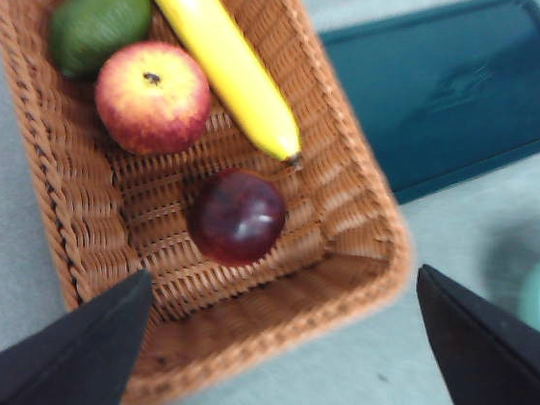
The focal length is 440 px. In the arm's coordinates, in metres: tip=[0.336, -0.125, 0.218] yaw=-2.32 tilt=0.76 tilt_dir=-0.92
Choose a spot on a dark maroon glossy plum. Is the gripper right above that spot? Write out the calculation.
Dark maroon glossy plum: pixel (237, 217)
Spot straight below the gripper: (249, 319)
Error right in the picture ~ -0.011 m
Error up in the picture ~ 0.053 m
Picture right, in the arm's axes = (cos(yaw), sin(yaw)) = (cos(-2.32), sin(-2.32)) = (-0.681, -0.732)
Picture up, in the arm's axes = (-sin(yaw), cos(yaw)) = (0.732, -0.681)
Move = error right * picture right + error up * picture up = -0.011 * (-0.681, -0.732) + 0.053 * (0.732, -0.681) = (0.046, -0.028) m
Goal = tip + move = (0.336, -0.125) + (0.046, -0.028) = (0.382, -0.153) m
Length of the move = sqrt(0.046**2 + (-0.028)**2) = 0.054 m
Lined up (within 0.02 m)? 0.054 >= 0.02, so no
